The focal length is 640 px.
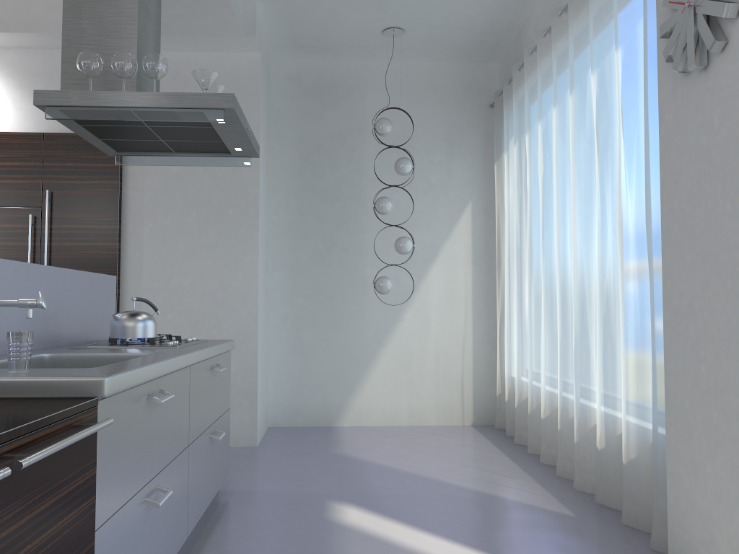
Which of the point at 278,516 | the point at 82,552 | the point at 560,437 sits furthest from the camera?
the point at 560,437

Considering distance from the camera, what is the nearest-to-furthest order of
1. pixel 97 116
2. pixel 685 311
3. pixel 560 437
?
1. pixel 685 311
2. pixel 97 116
3. pixel 560 437

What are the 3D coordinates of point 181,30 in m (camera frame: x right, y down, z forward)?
(-1.42, -1.86, 4.84)

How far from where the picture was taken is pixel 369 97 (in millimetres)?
6172

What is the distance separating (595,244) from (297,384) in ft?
10.6

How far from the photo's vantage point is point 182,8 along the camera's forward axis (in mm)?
4478

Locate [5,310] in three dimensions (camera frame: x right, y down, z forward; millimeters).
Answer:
(-1492, 137, 2622)

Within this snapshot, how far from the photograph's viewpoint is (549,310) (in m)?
4.48

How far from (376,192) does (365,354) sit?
1551 millimetres

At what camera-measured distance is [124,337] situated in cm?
307

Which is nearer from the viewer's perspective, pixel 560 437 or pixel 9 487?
pixel 9 487

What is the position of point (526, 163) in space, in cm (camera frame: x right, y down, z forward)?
(126, -91, 513)

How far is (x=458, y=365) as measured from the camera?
239 inches

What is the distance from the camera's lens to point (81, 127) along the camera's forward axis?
3302 mm

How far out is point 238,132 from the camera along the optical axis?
11.1 ft

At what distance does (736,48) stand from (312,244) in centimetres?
426

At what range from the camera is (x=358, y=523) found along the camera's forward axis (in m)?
3.28

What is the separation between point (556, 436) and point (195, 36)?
3991 millimetres

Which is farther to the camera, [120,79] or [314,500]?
[314,500]

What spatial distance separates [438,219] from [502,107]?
1.18m

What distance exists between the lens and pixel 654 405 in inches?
115

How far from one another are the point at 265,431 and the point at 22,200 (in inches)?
109

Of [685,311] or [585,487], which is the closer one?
[685,311]
